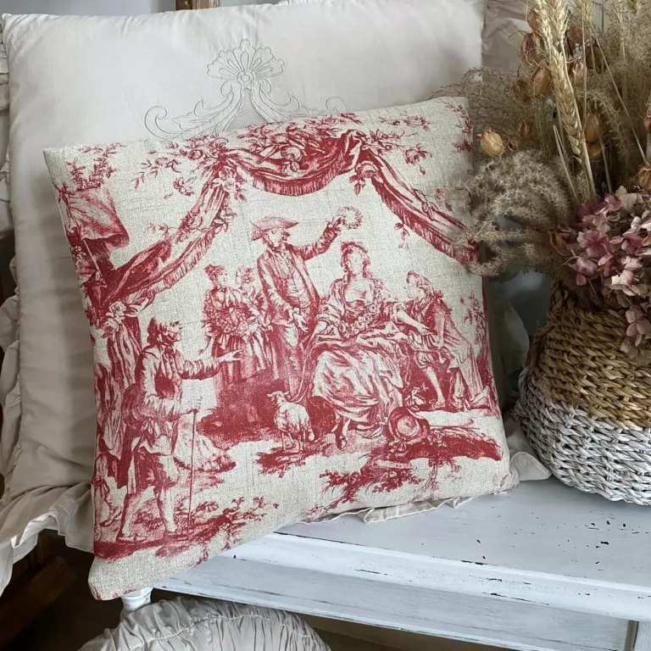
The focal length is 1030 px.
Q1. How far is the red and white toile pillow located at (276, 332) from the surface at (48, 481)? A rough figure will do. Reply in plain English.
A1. The surface at (48, 481) lies at a distance from the red and white toile pillow located at (276, 332) of about 305 mm.

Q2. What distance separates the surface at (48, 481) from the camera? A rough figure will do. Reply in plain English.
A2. The distance between the camera and the surface at (48, 481) comes out to 1066 mm.

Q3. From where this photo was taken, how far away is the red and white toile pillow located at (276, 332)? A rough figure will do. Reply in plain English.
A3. From the lens, the red and white toile pillow located at (276, 332) is about 961 mm away.

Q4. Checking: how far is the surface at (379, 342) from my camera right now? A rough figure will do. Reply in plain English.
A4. The scene depth at the surface at (379, 342) is 986 mm.

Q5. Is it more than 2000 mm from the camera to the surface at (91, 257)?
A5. no

